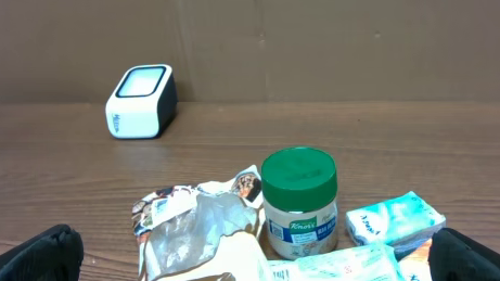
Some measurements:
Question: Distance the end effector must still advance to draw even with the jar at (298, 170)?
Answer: The jar at (298, 170): 7.1 in.

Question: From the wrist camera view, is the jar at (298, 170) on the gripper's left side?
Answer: no

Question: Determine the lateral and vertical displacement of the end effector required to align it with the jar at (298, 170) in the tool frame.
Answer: Go 1.2 in right and 3.8 in down.

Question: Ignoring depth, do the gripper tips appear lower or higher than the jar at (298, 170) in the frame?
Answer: The gripper tips are lower in the frame.

